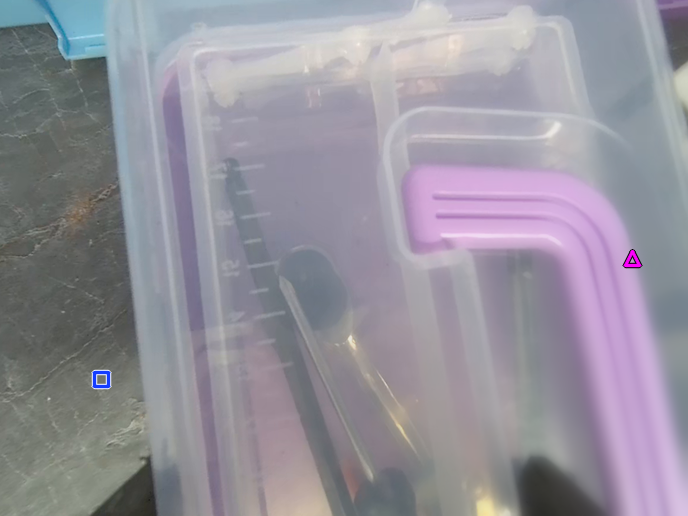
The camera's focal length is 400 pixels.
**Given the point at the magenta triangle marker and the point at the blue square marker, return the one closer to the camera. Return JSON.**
{"answer": "point at the magenta triangle marker"}

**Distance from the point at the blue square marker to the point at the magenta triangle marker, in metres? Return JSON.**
{"answer_m": 0.220}

